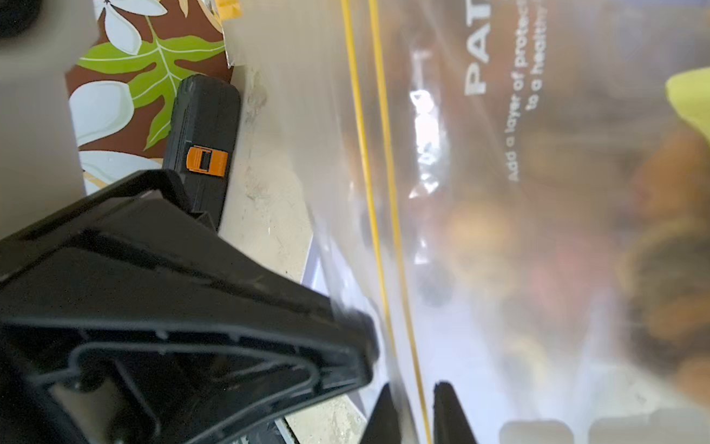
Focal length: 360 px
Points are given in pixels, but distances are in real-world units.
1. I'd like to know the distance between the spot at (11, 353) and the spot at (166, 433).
42mm
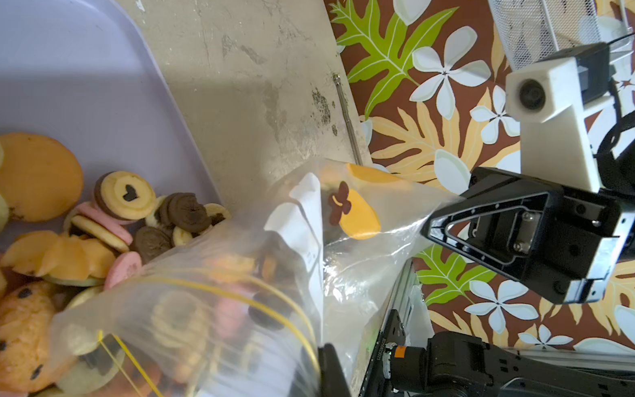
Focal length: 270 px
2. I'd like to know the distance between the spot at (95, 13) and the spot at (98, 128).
76mm
